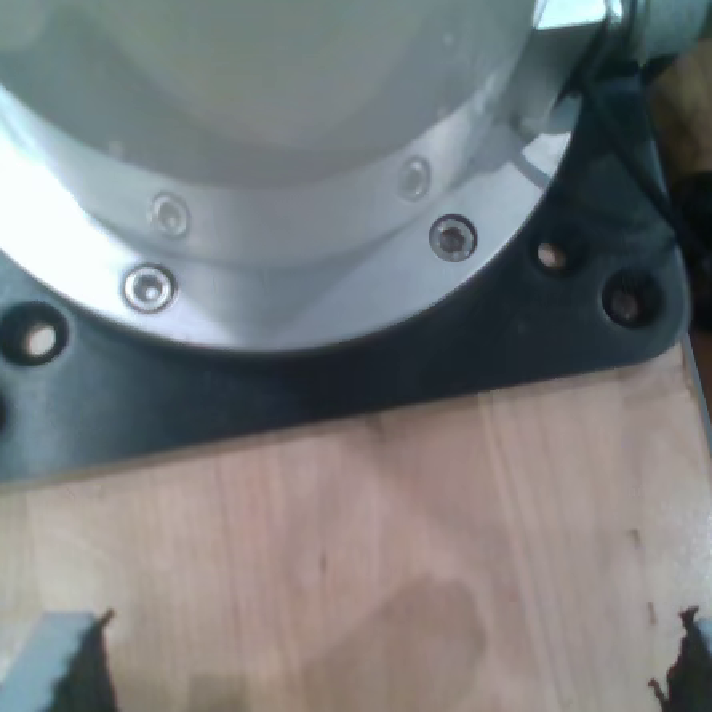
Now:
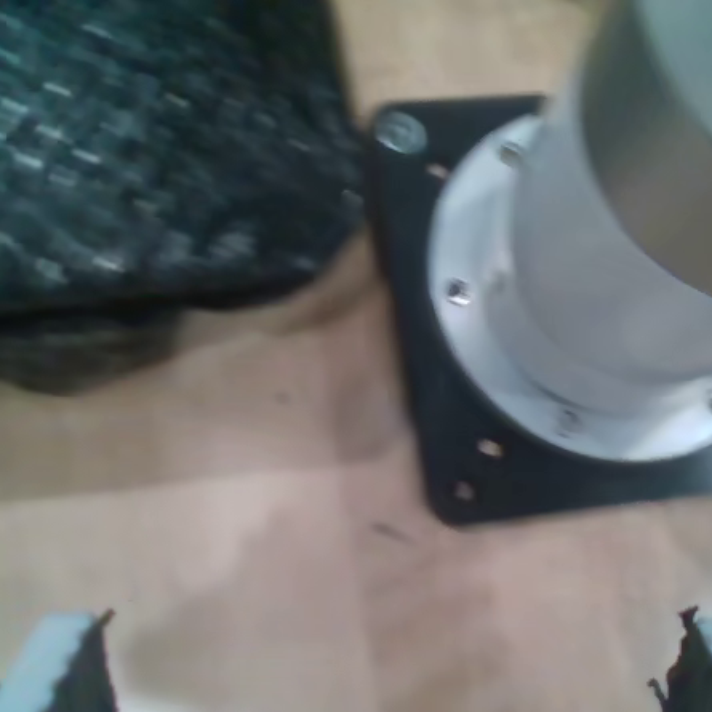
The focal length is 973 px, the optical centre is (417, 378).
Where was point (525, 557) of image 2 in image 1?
[105, 531]
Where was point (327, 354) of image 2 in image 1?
out of view
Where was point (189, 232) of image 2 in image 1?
out of view
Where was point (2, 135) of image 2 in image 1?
out of view
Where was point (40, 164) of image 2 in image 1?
out of view
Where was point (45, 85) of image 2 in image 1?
out of view
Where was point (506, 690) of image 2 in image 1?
out of view
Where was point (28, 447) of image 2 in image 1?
out of view
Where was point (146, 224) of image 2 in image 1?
out of view
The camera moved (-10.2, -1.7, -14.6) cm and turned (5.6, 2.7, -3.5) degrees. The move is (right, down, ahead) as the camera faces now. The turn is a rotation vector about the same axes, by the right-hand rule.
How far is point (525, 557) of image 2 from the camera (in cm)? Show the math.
Same point in image 1: (105, 531)
Lens distortion: small
Without the rotation = (105, 531) rotated by (-5.6, -2.7, 3.5) degrees = (35, 612)
Disparity in x = 35 - 525 = -490 px
Pixels from centre = 35 - 417 = -382 px
Depth = (focal length × move right - pixels from centre × move ahead) / disparity = (973 × (-10.2) - (-382) × (-14.6)) / (-490) = (-9924.6 - 5577.2) / (-490) = -15501.8 / (-490) = 31.6 cm
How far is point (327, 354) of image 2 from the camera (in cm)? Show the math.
Same point in image 1: out of view, so can't triangulate
Depth by eye ≈ 32.2 cm
